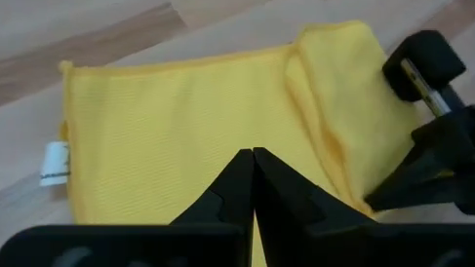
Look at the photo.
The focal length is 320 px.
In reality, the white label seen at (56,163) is 1.3cm wide.
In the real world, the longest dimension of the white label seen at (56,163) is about 2.4cm.
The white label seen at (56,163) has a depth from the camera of 17.3cm.
